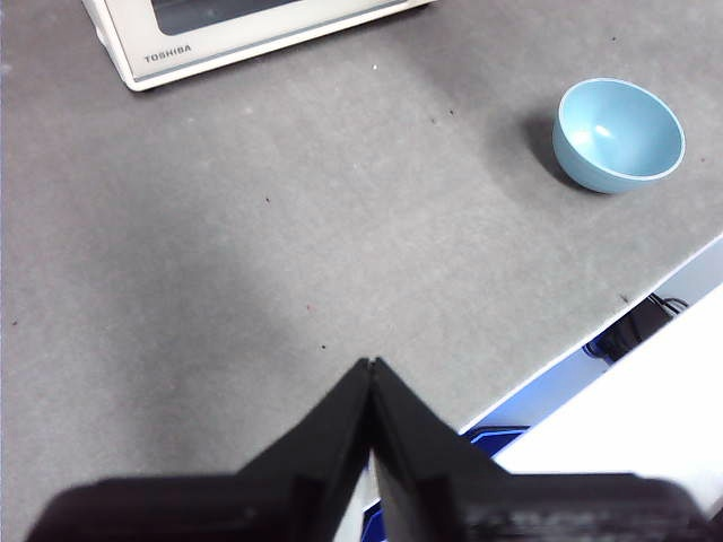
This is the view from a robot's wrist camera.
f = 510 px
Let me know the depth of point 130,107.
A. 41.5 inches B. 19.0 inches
B.
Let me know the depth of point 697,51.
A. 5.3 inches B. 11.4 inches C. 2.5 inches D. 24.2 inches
D.
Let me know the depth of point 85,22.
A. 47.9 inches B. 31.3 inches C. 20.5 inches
C.
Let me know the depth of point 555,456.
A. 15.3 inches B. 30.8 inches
A.
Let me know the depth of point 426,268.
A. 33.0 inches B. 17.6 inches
B.
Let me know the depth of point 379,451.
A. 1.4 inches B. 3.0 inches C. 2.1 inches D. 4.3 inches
D.
